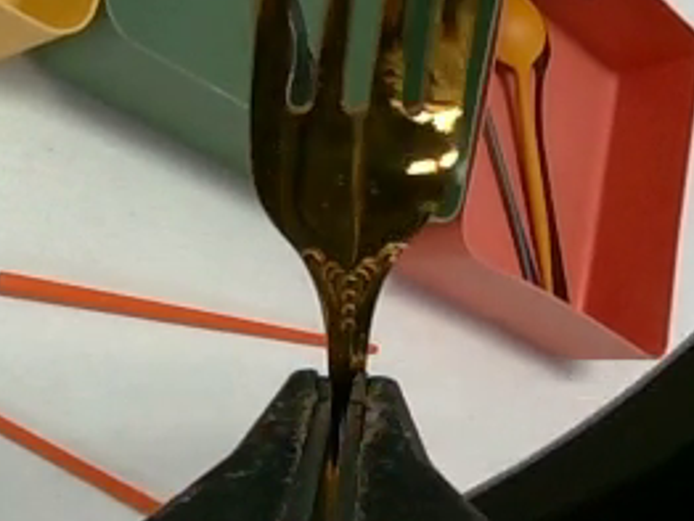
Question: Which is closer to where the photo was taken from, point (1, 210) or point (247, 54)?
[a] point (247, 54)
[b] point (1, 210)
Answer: [b] point (1, 210)

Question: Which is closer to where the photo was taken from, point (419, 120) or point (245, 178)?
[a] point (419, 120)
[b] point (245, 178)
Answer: [a] point (419, 120)

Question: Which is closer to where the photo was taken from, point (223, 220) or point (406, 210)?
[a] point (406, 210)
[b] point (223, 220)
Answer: [a] point (406, 210)

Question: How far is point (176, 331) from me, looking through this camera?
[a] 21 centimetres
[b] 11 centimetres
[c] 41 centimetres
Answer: [c] 41 centimetres

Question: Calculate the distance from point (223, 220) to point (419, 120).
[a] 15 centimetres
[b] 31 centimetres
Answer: [b] 31 centimetres

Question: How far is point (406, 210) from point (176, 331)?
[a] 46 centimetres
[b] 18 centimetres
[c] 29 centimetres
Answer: [c] 29 centimetres

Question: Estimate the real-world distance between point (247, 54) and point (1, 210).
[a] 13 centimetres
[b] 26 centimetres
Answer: [a] 13 centimetres

